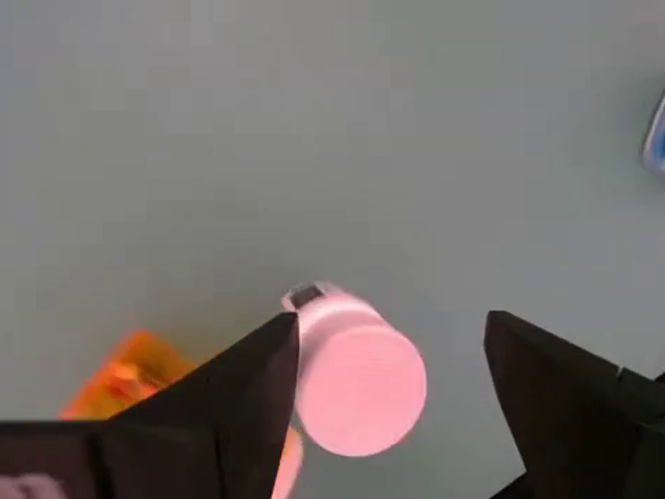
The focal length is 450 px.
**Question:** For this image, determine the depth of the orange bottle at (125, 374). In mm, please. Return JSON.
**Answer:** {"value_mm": 161}

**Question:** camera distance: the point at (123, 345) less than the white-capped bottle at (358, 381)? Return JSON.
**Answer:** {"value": false}

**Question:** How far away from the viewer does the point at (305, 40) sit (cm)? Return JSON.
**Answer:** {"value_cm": 16.6}

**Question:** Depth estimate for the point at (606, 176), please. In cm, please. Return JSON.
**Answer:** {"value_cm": 20.5}

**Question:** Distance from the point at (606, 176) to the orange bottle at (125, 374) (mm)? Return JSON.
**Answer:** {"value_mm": 222}

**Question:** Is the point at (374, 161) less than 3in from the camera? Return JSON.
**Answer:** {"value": false}

